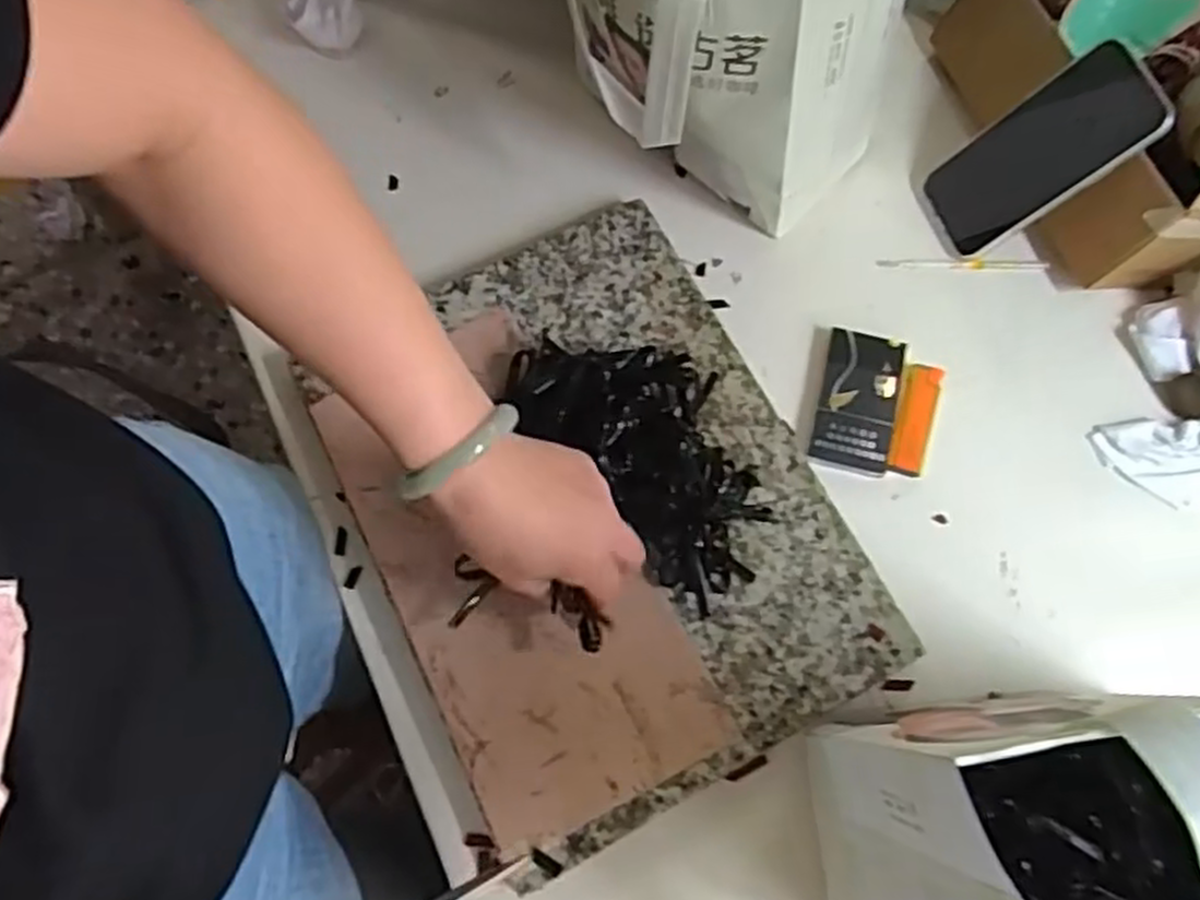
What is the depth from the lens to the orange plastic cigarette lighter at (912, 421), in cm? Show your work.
Edges: (925, 365), (903, 475)
Physical span across the view ≈ 7.9 cm
Apparent span = √((925 - 903)² + (475 - 365)²) = 112 px
Focal length ≈ 870 px
Distance = focal length × physical span / apparent span = 870 × 7.9 / 112 = 61.4 cm
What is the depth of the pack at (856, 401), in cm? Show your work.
Edges: (869, 334), (844, 470)
Physical span across the view ≈ 9.7 cm
Apparent span = √((869 - 844)² + (470 - 334)²) = 138 px
Distance = focal length × physical span / apparent span = 870 × 9.7 / 138 = 61.2 cm
